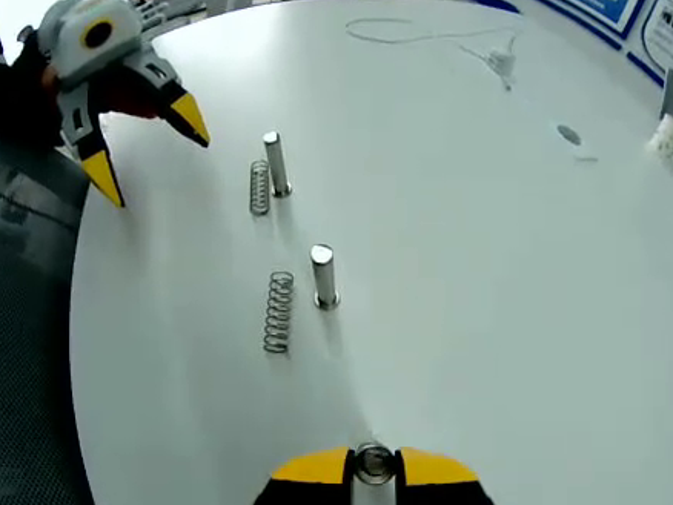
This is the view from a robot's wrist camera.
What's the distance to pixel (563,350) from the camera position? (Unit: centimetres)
approximately 18.9 cm
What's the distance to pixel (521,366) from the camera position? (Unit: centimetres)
approximately 18.5 cm
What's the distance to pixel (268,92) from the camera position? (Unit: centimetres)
approximately 36.0 cm
